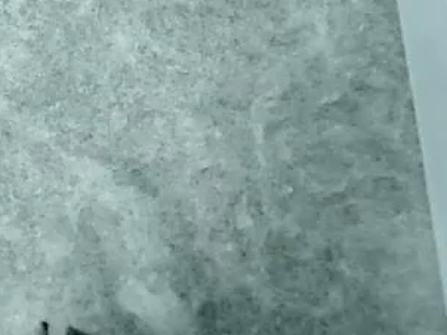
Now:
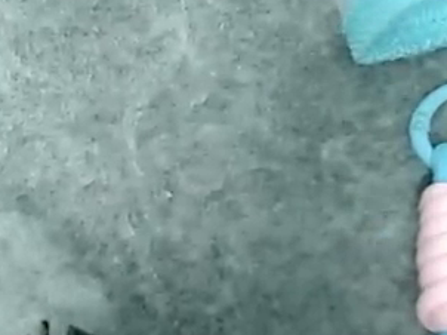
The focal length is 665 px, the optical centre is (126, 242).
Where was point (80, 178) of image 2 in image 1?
[198, 161]
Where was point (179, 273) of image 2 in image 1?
[289, 270]
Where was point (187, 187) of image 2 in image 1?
[308, 185]
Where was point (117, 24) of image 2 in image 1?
[254, 10]
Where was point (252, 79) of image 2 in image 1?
[387, 84]
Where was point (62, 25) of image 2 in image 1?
[198, 4]
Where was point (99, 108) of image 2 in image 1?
[226, 93]
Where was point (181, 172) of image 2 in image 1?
[303, 169]
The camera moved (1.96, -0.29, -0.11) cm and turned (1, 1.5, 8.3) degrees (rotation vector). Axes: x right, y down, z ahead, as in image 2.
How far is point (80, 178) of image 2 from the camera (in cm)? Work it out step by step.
Same point in image 1: (198, 161)
Lens distortion: small
Without the rotation = (198, 161) rotated by (-1, -1.5, -8.3) degrees = (169, 165)
Parallax in x = 169 - 80 = 89 px
Pixels from centre = 169 - 126 = 43 px
Depth = (focal length · move right - pixels from centre · move ahead) / parallax = (665 · 1.96 - 43 · (-0.11)) / 89 = (1303.4 - (-4.73)) / 89 = 1308.13 / 89 = 14.7 cm
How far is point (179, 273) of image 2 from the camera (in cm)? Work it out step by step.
Same point in image 1: (289, 270)
Lens distortion: small
Without the rotation = (289, 270) rotated by (-1, -1.5, -8.3) degrees = (274, 259)
Parallax in x = 274 - 179 = 95 px
Pixels from centre = 274 - 126 = 148 px
Depth = (focal length · move right - pixels from centre · move ahead) / parallax = (665 · 1.96 - 148 · (-0.11)) / 95 = (1303.4 - (-16.28)) / 95 = 1319.68 / 95 = 13.9 cm
